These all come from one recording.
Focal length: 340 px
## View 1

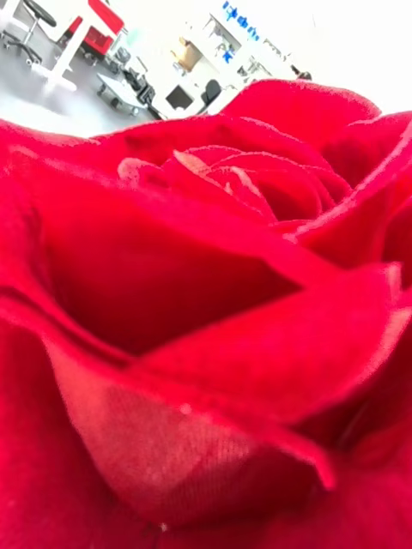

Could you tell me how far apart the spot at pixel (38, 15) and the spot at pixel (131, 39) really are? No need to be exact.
Approximately 6 feet.
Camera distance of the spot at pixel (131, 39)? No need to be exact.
Approximately 16 feet.
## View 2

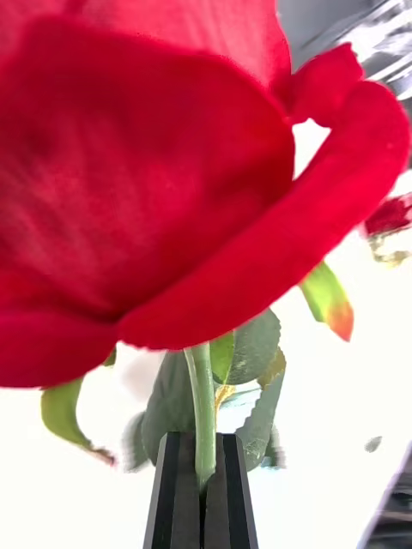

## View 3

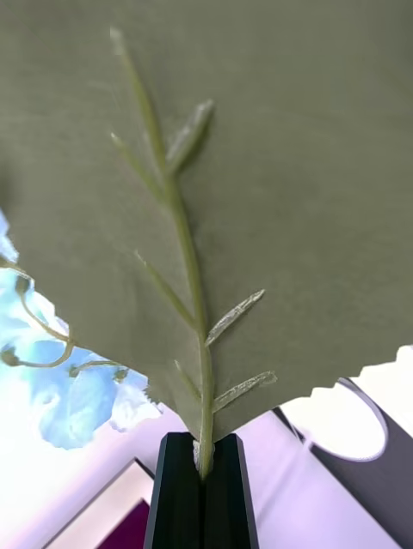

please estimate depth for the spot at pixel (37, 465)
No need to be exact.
Approximately 4 feet.
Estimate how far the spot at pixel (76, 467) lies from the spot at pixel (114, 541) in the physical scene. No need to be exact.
Approximately 1 foot.
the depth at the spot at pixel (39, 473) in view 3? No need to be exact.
Approximately 4 feet.
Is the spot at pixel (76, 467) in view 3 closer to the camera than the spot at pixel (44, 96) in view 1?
Yes.
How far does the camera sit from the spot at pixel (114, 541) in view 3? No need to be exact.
Approximately 4 feet.
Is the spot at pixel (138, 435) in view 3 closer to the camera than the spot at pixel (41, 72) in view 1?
Yes.
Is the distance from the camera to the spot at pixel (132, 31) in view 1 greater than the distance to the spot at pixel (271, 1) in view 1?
Yes.
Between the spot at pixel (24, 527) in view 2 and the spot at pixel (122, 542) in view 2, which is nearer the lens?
The spot at pixel (24, 527) in view 2.
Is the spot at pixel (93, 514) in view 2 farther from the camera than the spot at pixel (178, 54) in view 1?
No.
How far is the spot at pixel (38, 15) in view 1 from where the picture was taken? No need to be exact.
Approximately 11 feet.
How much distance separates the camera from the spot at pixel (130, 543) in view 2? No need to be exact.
Approximately 1 foot.
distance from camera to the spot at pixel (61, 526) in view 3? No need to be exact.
Approximately 4 feet.
